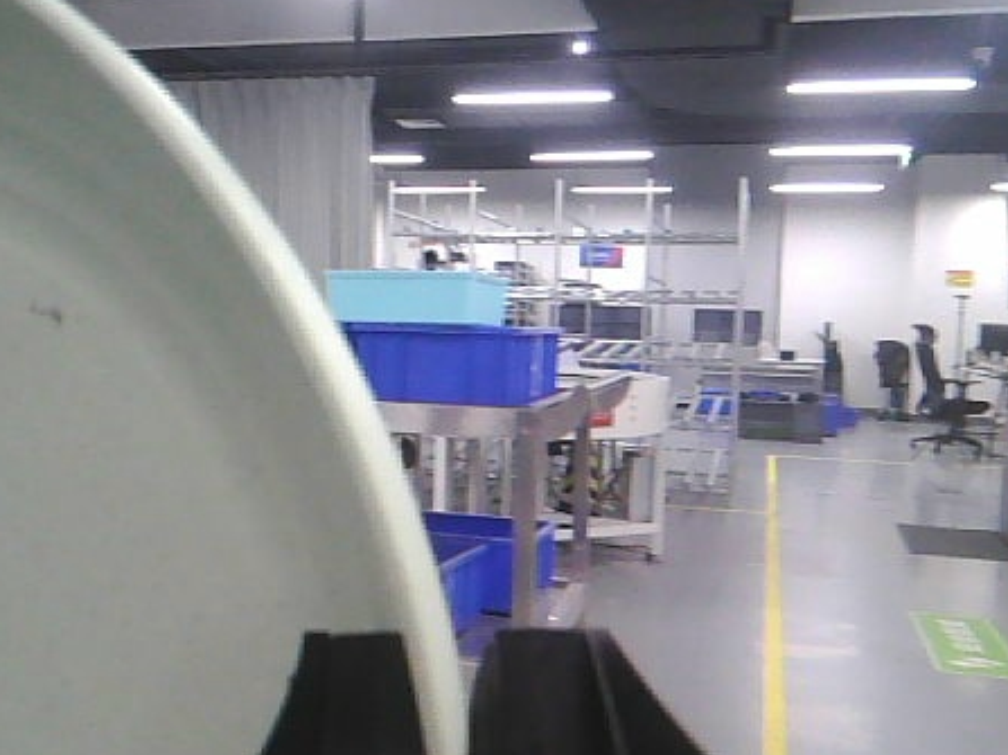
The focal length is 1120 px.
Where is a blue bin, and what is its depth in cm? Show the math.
Position in the image: (429, 363)
Opposite edges: (449, 401), (451, 325)
Span in the image = √((451 − 449)² + (401 − 325)²) = 76 px
Real span ≈ 13.8 cm
Distance = focal length × real span / span in the image = 1120 × 13.8 / 76 = 203.4 cm
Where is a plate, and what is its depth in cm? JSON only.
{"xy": [64, 454], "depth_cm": 15.3}
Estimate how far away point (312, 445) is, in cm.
12.7
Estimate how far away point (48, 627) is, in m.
0.156
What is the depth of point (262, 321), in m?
0.125
